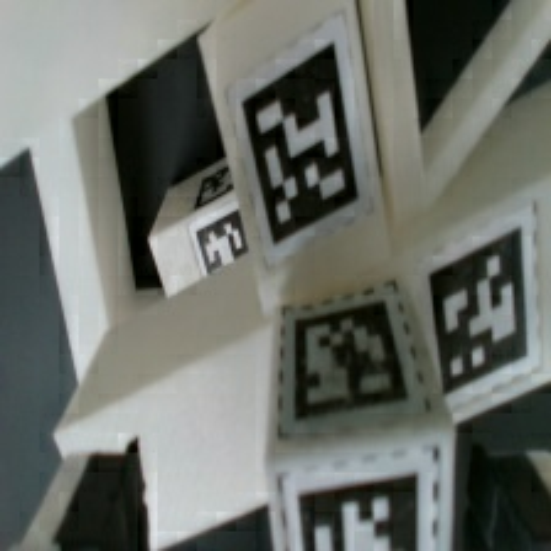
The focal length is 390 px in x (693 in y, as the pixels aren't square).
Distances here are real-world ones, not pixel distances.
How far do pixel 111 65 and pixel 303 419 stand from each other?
0.06 metres

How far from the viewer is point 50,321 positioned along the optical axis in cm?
21.3

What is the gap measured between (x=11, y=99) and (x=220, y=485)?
0.241ft

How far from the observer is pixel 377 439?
63 millimetres

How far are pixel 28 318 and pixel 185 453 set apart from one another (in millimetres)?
157

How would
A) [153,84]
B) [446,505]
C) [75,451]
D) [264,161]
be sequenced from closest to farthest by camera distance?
[446,505] < [264,161] < [75,451] < [153,84]

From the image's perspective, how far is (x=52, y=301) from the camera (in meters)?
0.21

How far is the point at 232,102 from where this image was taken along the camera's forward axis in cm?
8.3

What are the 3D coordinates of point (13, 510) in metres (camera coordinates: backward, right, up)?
(-0.249, -0.171, -0.087)

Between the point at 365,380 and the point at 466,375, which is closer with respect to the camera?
the point at 365,380

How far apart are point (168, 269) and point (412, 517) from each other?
0.13 metres

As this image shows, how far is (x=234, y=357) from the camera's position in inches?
3.80

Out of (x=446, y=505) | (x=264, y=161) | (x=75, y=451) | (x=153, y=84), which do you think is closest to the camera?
(x=446, y=505)

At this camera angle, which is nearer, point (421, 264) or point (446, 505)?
point (446, 505)

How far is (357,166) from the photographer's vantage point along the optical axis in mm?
84

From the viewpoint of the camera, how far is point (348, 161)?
0.08 meters

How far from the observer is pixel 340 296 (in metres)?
0.09

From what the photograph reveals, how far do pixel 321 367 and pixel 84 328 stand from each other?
0.14 meters

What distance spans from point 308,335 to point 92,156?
0.441 feet

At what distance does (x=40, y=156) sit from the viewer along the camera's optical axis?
0.16 metres

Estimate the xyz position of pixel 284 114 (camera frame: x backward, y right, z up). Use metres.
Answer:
(-0.082, 0.001, 0.019)

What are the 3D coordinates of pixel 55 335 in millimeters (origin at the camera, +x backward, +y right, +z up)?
(-215, -124, -20)

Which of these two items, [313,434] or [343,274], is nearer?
[313,434]
